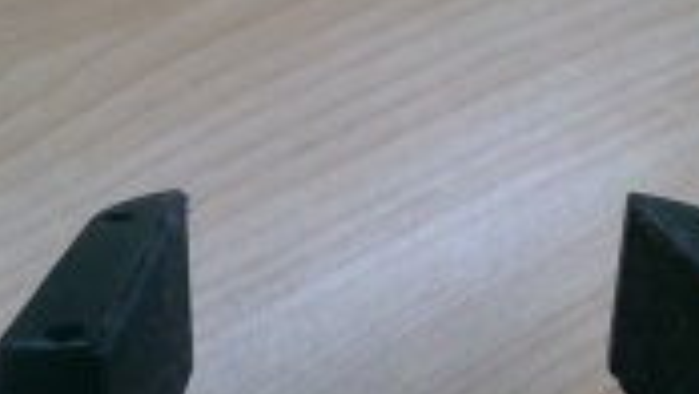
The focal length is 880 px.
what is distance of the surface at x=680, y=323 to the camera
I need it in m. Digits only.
0.089

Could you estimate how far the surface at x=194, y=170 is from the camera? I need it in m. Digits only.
0.175

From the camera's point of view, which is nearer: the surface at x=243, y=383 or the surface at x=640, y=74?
surface at x=243, y=383

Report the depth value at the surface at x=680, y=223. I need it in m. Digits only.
0.094

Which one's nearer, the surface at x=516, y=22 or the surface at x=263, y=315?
surface at x=263, y=315

